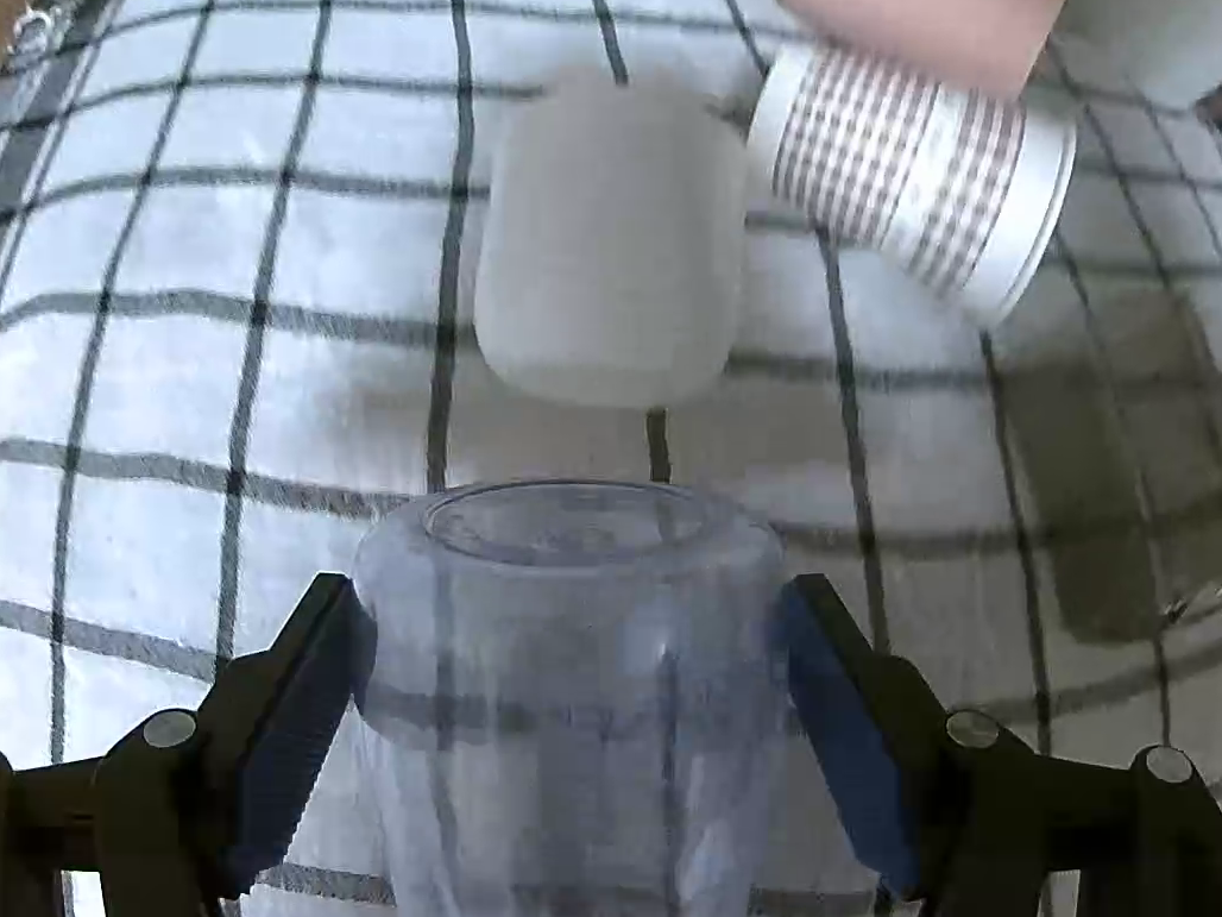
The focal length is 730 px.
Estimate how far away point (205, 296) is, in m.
0.210
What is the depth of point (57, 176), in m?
0.230
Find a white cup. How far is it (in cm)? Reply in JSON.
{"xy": [608, 295], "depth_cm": 15.8}
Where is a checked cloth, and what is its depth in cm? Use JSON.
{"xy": [184, 344], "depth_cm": 20.4}
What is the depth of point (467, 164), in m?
0.233
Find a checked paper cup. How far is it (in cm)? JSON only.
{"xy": [911, 167], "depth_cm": 17.9}
